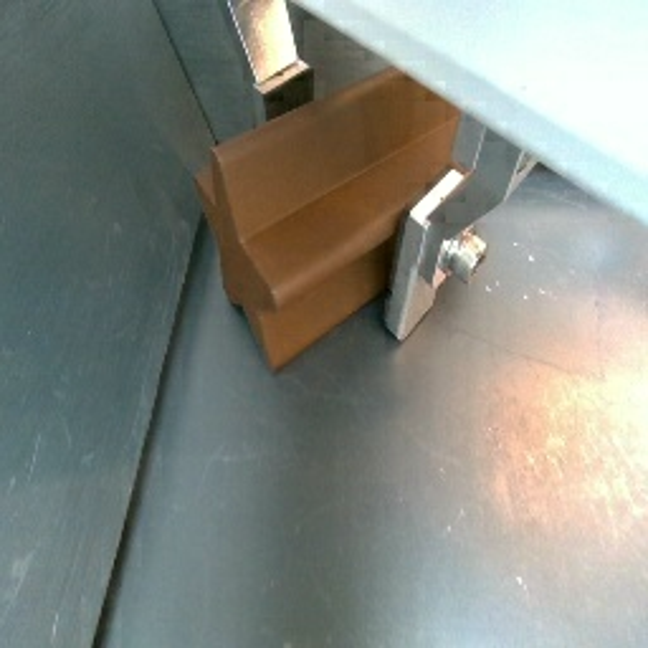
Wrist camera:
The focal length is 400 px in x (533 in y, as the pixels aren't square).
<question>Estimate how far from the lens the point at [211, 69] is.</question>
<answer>It's 17.2 cm away.</answer>
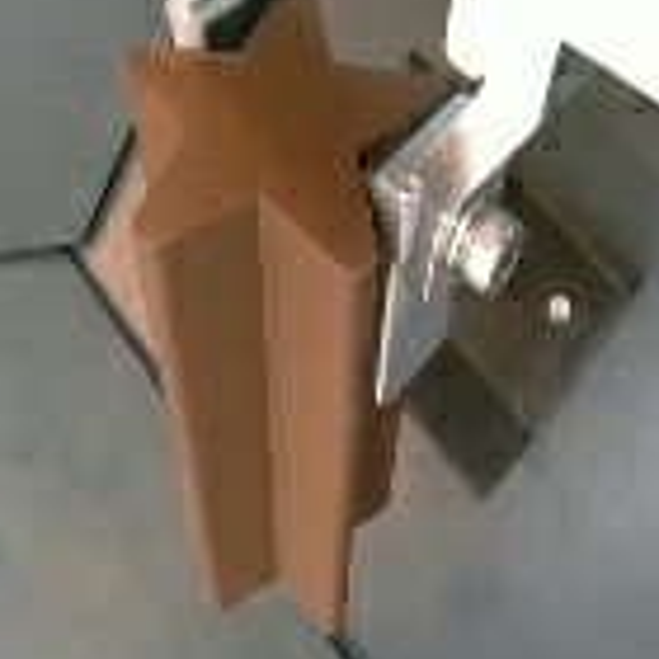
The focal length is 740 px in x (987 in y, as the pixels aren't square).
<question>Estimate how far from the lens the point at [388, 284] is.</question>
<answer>It's 11.3 cm away.</answer>
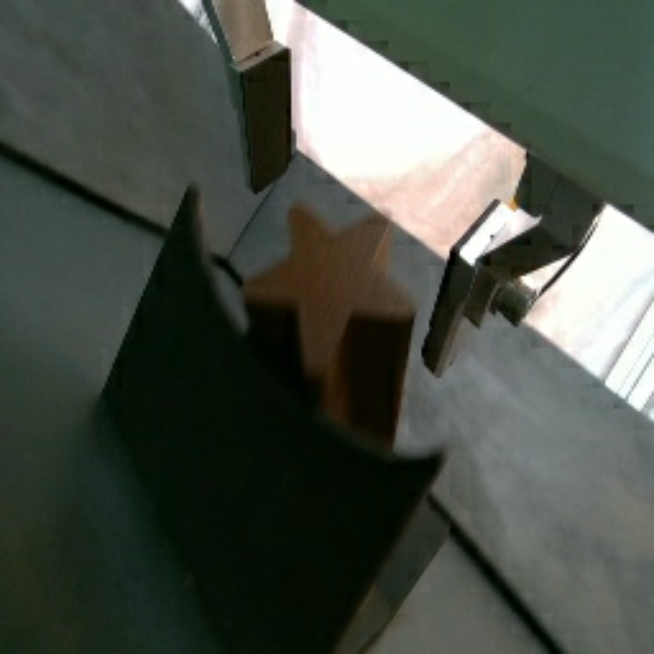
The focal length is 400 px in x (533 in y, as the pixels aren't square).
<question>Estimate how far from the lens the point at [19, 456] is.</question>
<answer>It's 11.9 cm away.</answer>
